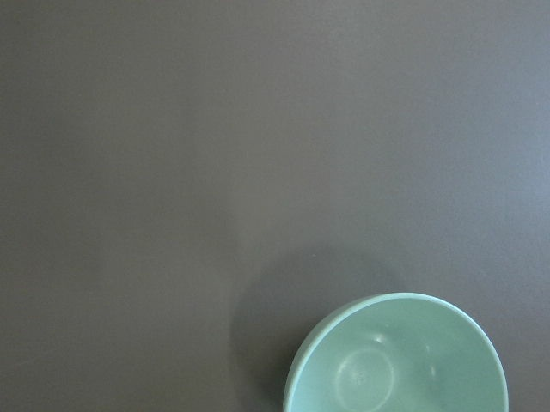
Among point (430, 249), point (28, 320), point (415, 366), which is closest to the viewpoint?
point (28, 320)

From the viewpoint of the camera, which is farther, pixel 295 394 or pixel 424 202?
pixel 424 202

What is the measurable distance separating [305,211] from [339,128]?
2.50 inches

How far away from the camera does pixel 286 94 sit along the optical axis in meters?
0.271

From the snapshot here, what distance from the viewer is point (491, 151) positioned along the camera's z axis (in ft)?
0.994

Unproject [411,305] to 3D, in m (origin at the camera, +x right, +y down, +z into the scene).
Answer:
(0.080, 0.057, 0.235)

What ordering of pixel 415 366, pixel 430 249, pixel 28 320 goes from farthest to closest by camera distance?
pixel 430 249 → pixel 415 366 → pixel 28 320

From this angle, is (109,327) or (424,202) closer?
(109,327)

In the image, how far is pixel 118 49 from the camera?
250mm

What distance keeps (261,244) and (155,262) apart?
0.068 meters

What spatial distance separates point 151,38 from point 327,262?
18.6 cm

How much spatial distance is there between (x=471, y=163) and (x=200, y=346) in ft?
0.765

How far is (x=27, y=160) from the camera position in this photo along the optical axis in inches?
9.32

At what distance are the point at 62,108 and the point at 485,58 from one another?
0.992 feet

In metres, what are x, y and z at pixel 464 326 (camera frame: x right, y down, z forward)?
(0.112, 0.070, 0.237)

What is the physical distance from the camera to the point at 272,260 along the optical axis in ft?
0.869

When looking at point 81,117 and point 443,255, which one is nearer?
point 81,117

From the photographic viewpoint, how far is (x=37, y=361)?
23.3 cm

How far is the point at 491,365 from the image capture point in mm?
236

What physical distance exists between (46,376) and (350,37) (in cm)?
29.3

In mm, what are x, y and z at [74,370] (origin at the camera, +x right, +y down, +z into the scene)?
(-120, 97, 237)

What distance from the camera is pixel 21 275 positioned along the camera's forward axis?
23.4 cm

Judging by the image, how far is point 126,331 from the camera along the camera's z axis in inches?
9.61
